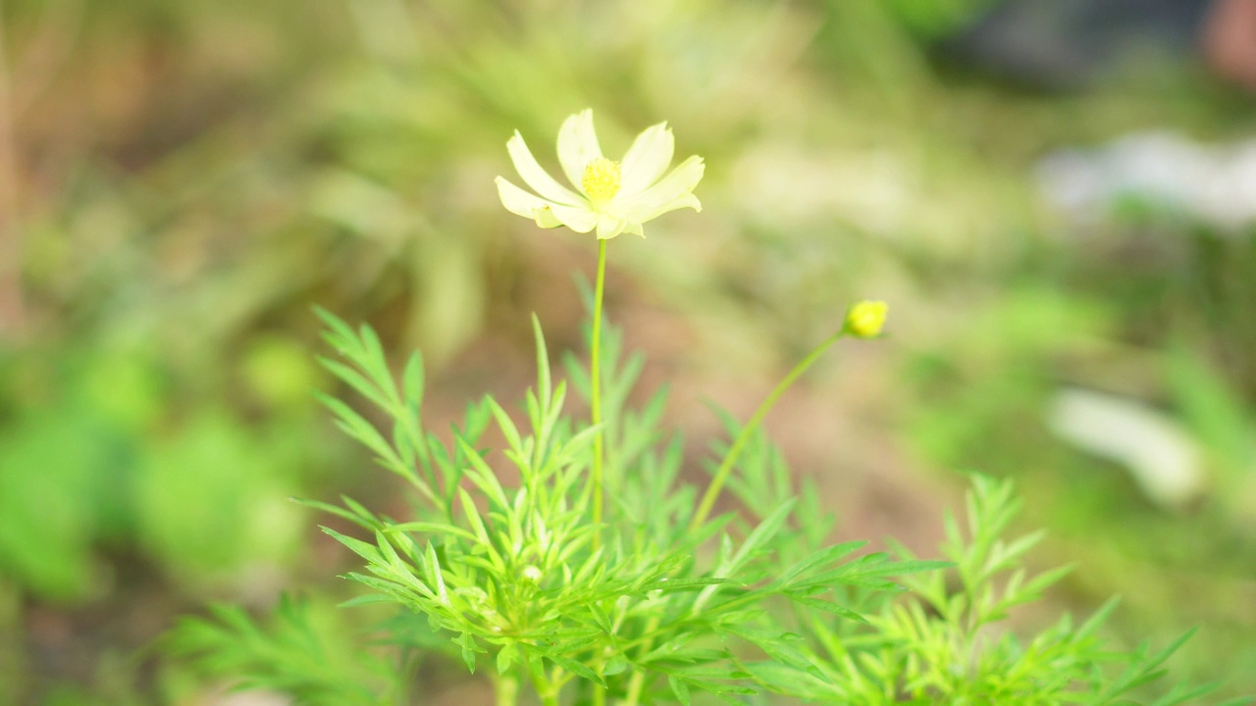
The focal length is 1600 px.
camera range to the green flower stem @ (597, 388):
397 millimetres
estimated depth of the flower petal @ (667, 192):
417 millimetres
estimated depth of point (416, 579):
382 millimetres
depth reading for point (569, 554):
400 millimetres
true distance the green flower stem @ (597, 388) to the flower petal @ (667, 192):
58 millimetres
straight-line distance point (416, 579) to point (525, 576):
26 millimetres
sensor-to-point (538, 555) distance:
397 millimetres
